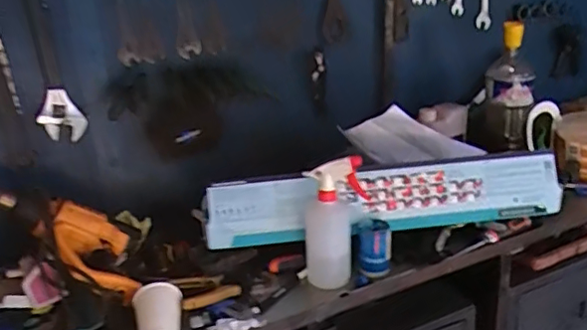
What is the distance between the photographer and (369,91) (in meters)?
1.269

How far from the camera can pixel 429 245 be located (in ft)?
3.298

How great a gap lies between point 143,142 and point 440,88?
694 mm

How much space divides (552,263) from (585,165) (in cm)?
24.7

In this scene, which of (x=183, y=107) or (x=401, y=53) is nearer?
(x=183, y=107)

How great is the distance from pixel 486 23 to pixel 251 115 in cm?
61.9

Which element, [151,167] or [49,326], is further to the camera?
[151,167]

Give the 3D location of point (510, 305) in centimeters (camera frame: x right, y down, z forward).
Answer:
(41.5, 26.9, 109.6)

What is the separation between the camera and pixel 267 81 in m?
1.066

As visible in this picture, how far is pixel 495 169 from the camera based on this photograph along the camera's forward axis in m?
1.022

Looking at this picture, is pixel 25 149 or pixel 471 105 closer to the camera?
pixel 25 149

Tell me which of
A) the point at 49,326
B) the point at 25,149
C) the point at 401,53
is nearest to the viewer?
the point at 49,326

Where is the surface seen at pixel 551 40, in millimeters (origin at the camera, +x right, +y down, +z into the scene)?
(650, -315, 1444)

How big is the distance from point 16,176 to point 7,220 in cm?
7.6

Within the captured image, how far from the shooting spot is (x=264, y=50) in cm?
106.3

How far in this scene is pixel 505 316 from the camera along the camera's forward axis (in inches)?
43.43

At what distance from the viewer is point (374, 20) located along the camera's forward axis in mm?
1206

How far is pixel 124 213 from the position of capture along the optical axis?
3.603 feet

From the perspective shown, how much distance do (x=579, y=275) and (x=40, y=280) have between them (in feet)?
3.288

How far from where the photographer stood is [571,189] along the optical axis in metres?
1.209

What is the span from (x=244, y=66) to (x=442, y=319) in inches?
22.93

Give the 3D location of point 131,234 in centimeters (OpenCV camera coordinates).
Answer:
(-29.1, 12.5, 103.9)

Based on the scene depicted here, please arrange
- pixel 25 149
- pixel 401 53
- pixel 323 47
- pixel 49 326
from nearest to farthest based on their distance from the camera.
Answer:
1. pixel 49 326
2. pixel 25 149
3. pixel 323 47
4. pixel 401 53
